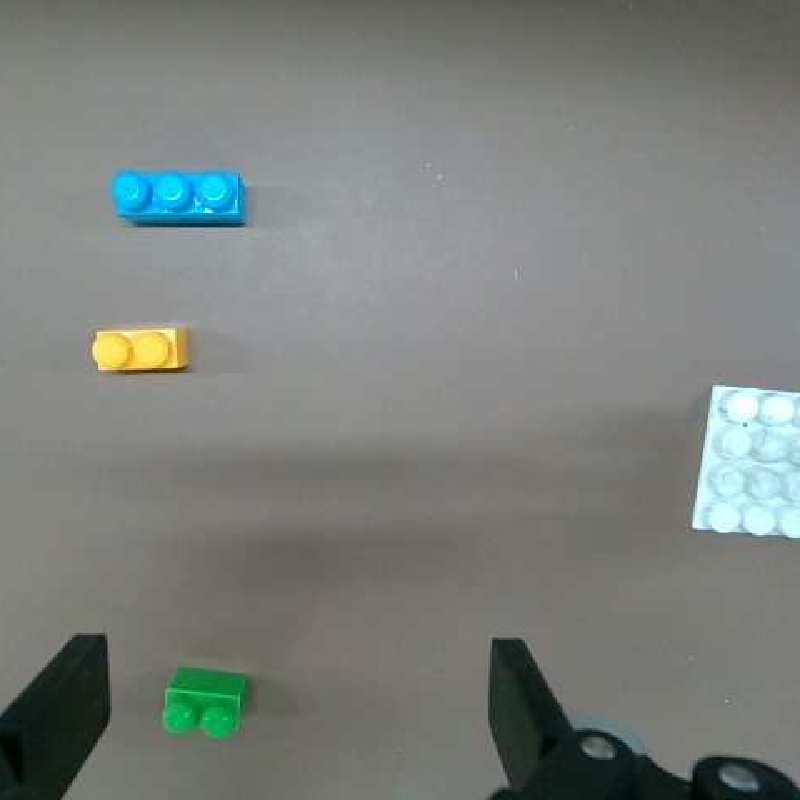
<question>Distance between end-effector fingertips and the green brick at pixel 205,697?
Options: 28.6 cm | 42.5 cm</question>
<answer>42.5 cm</answer>
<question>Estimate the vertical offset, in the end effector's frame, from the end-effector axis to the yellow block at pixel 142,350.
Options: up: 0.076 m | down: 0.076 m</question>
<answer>up: 0.076 m</answer>
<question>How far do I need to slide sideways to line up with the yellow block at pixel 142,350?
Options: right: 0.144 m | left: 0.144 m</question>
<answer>left: 0.144 m</answer>
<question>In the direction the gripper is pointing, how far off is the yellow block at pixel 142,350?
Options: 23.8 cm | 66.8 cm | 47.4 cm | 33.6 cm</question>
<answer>33.6 cm</answer>
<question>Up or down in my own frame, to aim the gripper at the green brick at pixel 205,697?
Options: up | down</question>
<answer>down</answer>
